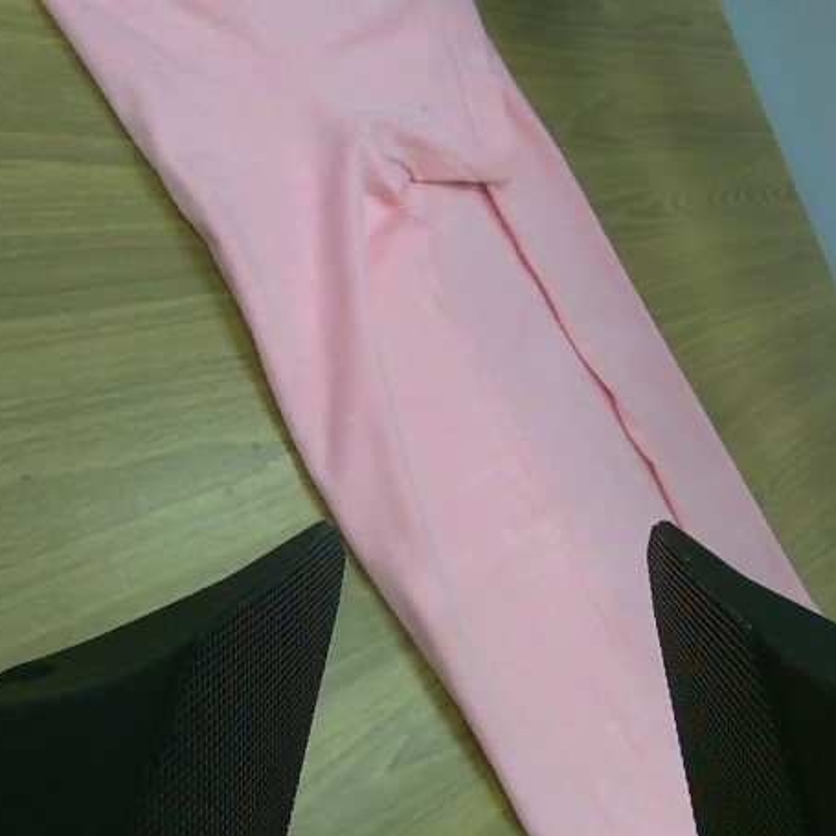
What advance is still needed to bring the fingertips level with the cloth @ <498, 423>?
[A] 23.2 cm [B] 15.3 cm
[B] 15.3 cm

